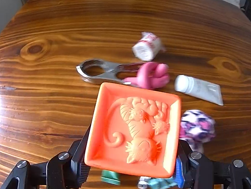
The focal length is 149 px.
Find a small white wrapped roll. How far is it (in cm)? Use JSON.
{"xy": [148, 46], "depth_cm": 25.0}
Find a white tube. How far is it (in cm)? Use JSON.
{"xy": [199, 89], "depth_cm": 23.2}
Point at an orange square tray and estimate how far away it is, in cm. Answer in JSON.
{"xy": [135, 128], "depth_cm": 8.4}
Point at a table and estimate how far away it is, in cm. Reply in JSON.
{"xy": [55, 34], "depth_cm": 30.2}
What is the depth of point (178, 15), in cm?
38.0
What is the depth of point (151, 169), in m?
0.07
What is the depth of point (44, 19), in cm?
33.4
